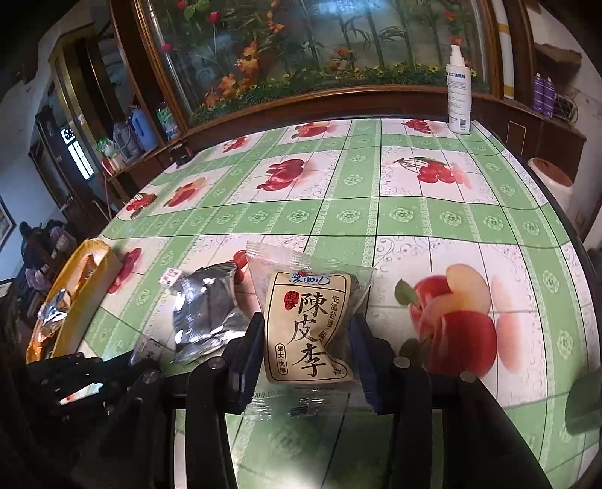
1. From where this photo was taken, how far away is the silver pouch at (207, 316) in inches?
5.7 inches
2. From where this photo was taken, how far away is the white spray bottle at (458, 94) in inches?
10.0 inches
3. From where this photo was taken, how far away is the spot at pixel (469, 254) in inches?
6.1 inches
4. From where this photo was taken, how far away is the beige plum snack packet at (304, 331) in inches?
4.1 inches
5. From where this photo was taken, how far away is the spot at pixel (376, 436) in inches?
3.7 inches
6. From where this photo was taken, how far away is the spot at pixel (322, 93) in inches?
34.8 inches
